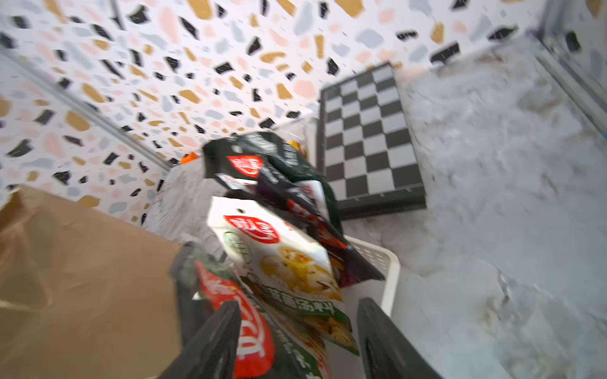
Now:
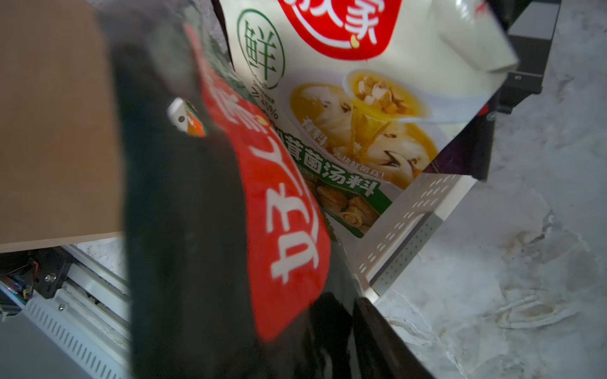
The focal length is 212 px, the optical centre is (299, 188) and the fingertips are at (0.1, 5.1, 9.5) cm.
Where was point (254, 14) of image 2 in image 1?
[229, 233]
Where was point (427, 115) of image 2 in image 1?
[315, 259]
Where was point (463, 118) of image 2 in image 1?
[325, 259]
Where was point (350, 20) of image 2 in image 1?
[264, 230]
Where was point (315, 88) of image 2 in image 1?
[268, 258]
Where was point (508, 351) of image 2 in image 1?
out of view
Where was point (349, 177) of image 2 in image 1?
[313, 304]
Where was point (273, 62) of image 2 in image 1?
[245, 250]
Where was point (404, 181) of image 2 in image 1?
[339, 296]
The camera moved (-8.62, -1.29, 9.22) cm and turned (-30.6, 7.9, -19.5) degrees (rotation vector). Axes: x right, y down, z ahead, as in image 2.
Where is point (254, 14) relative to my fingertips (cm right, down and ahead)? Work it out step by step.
In image 1: (229, 233)
Lens distortion: small, but non-square pixels can throw off triangulation
Depth by eye ≈ 12.6 cm
Right of the camera ≈ -2.6 cm
Down from the camera ≈ -9.6 cm
From the fingertips = (right, down, depth) - fingertips = (-2.6, -9.6, 12.6) - (0.1, 5.1, 9.5) = (-2.7, -14.7, 3.1) cm
Between the fingers? no
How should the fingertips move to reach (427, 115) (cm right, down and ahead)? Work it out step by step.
In image 1: (315, 259)
Lens distortion: small
Without the rotation = (315, 259) rotated by (30.6, -7.9, 19.5) degrees = (281, 141)
Disparity in x = 281 - 427 = -146 px
Pixels from centre = 281 - 299 = -18 px
Depth = (focal length × move right - pixels from centre × move ahead) / disparity = (212 × (-8.62) - (-18) × 9.22) / (-146) = (-1827.44 - (-165.96)) / (-146) = -1661.48 / (-146) = 11.4 cm
Right of the camera ≈ 6.9 cm
Down from the camera ≈ -3.6 cm
From the fingertips = (right, down, depth) - fingertips = (6.9, -3.6, 11.4) - (0.1, 5.1, 9.5) = (6.8, -8.7, 1.9) cm
Between the fingers? no
